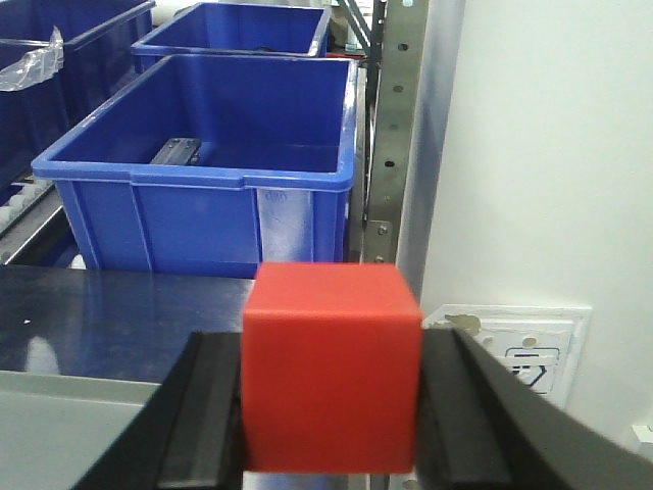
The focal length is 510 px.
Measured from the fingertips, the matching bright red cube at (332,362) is 1.2 in away.
